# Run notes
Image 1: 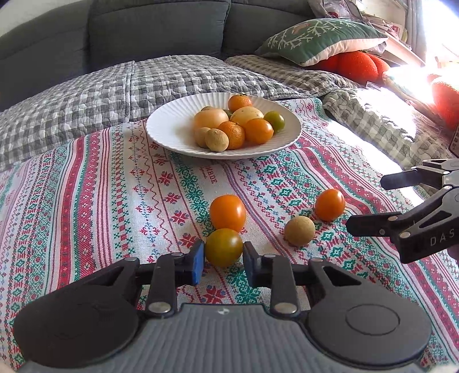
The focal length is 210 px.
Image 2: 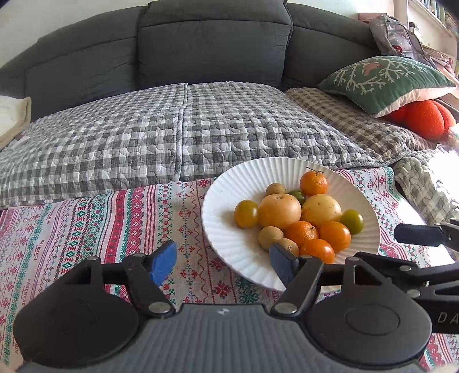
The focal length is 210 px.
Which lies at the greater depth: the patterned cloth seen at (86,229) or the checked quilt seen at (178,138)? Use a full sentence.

Of the patterned cloth seen at (86,229) and the checked quilt seen at (178,138), the one sitting further away is the checked quilt.

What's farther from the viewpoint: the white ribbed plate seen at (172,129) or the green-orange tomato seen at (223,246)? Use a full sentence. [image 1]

Depth comparison of the white ribbed plate seen at (172,129) and the green-orange tomato seen at (223,246): the farther is the white ribbed plate.

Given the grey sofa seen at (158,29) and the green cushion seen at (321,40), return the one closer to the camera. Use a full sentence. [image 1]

Measured from the camera, the closer of the grey sofa seen at (158,29) and the green cushion seen at (321,40) is the green cushion.

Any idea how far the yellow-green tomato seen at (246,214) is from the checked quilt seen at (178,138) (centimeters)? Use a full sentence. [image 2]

The distance of the yellow-green tomato seen at (246,214) from the checked quilt seen at (178,138) is about 18.1 centimetres.

